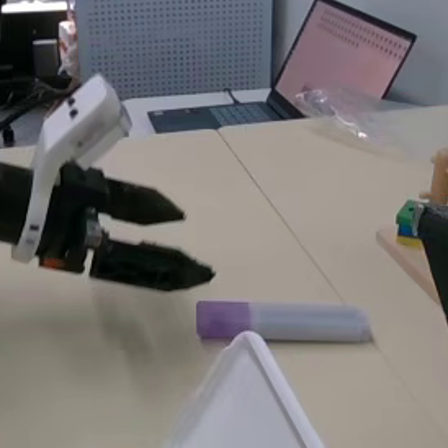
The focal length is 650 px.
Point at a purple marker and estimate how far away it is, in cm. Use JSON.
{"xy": [218, 318], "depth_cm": 42.6}
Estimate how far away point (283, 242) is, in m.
0.549
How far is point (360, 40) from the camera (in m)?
1.049
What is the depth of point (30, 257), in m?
0.386
